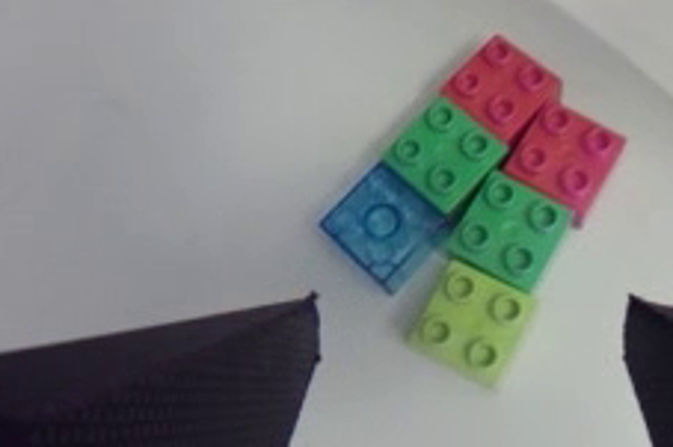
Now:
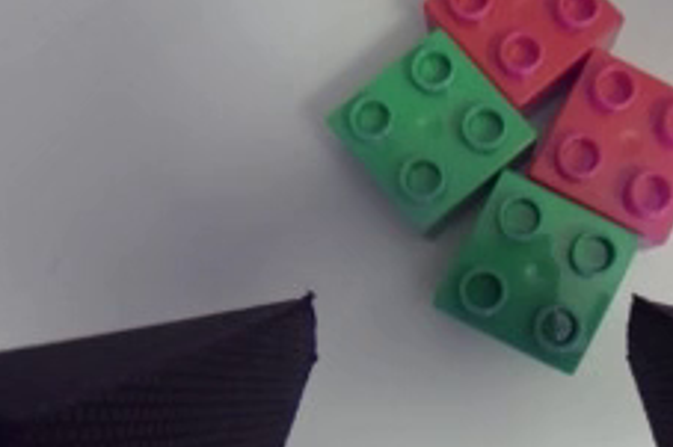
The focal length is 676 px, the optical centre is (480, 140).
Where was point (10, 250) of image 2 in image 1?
[149, 228]
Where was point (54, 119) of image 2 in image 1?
[190, 142]
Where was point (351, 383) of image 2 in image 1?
[391, 309]
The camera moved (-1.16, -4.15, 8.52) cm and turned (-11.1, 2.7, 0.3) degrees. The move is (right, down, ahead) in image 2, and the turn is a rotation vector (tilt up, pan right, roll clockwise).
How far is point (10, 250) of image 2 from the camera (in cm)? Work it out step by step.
Same point in image 1: (149, 228)
Lens distortion: too large to triangulate
Depth ≈ 15.2 cm
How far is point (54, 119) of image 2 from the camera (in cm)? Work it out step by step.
Same point in image 1: (190, 142)
Lens distortion: too large to triangulate
Depth ≈ 16.0 cm
